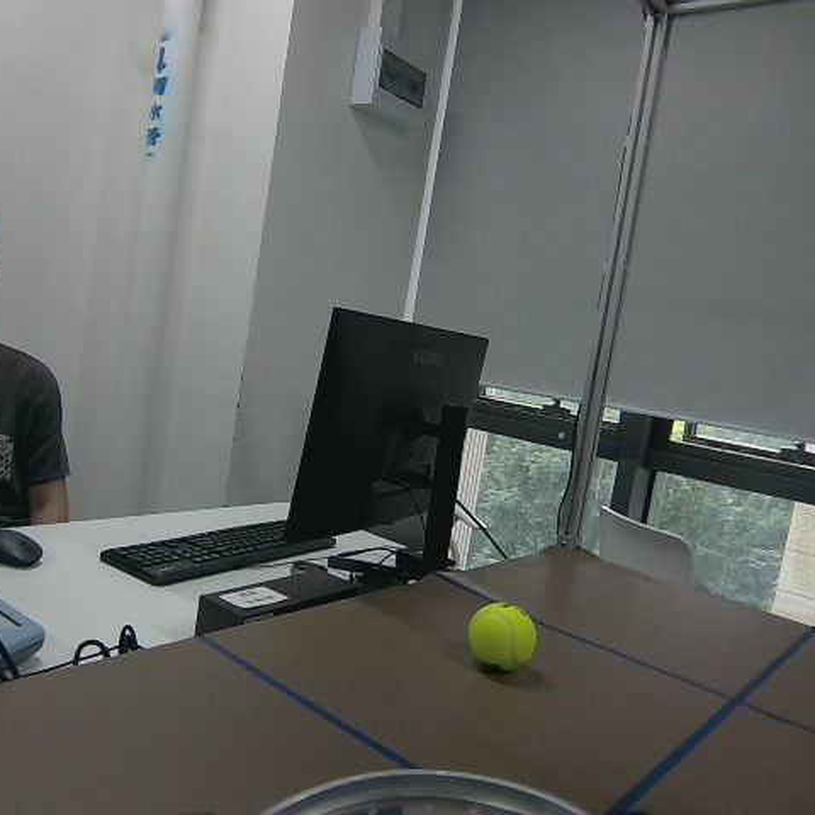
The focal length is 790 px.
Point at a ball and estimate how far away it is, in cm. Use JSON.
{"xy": [503, 640], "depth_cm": 80.2}
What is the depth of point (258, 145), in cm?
232.6
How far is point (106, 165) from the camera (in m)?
2.499
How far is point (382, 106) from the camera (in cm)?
251.7
